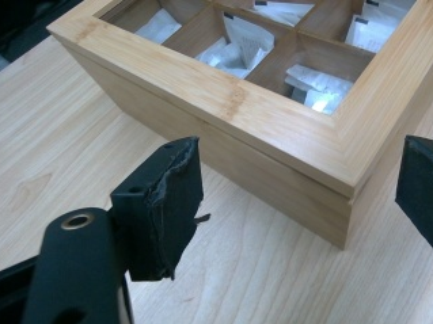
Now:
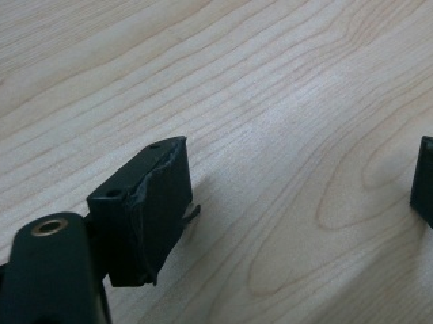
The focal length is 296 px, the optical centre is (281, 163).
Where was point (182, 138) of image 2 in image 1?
on the gripper
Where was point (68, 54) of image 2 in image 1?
out of view
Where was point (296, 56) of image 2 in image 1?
out of view
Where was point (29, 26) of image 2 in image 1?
out of view
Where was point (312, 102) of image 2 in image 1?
out of view
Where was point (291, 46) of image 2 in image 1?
out of view
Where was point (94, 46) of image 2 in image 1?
out of view
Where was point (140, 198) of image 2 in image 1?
on the gripper
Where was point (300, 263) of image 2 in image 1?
out of view
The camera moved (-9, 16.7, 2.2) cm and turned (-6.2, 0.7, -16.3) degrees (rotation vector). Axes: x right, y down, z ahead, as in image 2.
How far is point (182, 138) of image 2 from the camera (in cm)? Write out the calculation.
In image 1: it moves with the camera, so can't triangulate
Depth ≈ 8.6 cm
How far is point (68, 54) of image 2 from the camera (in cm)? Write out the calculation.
In image 1: out of view, so can't triangulate
Depth ≈ 12.8 cm
